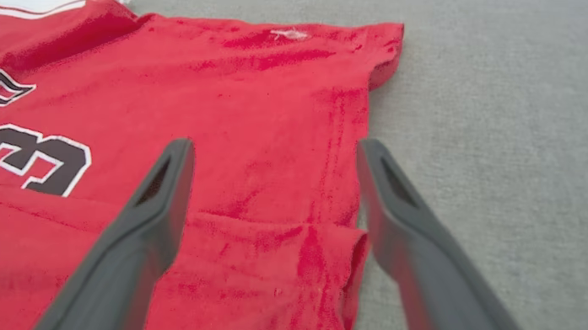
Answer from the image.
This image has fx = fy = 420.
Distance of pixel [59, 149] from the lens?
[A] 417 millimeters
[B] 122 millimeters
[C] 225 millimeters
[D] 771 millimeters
C
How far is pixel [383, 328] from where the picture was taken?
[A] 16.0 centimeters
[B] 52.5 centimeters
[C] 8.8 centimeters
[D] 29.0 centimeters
A
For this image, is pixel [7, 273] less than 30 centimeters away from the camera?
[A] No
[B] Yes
B
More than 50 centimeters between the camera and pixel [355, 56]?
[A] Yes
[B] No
B
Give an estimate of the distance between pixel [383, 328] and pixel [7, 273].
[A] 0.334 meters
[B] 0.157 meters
B
